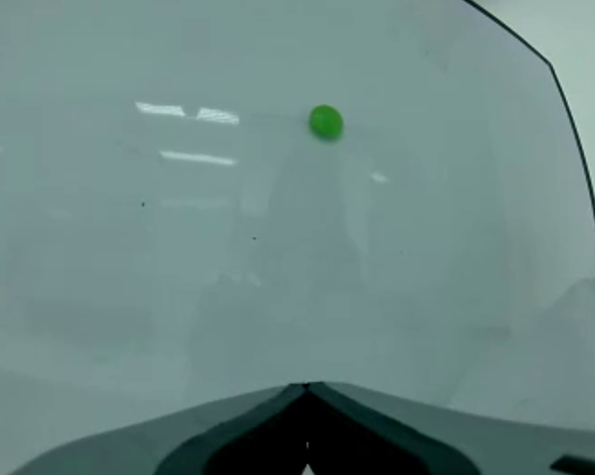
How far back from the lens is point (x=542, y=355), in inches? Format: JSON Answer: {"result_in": 10.5}
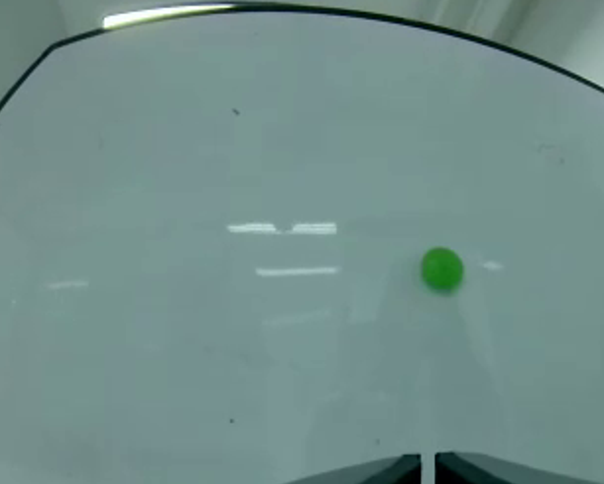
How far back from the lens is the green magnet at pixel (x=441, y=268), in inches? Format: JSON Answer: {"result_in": 7.0}
